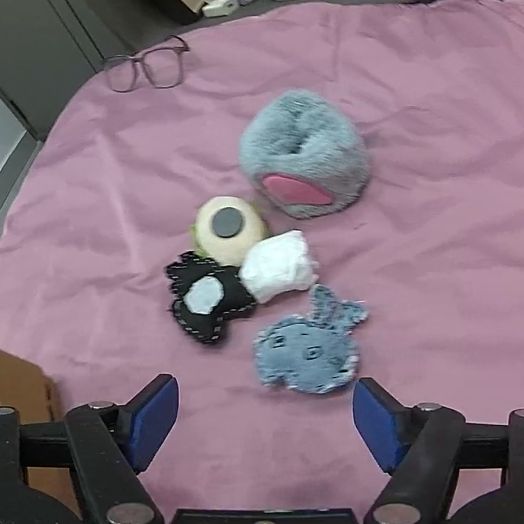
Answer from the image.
> From the camera's viewpoint, on which side of the flat blue felt creature near (307, 346) is the black felt plush near (205, 304) not located: right or left?
Right
> After img = np.fliplr(img), which side of the flat blue felt creature near (307, 346) is the black felt plush near (205, 304) on, left or right?
Right
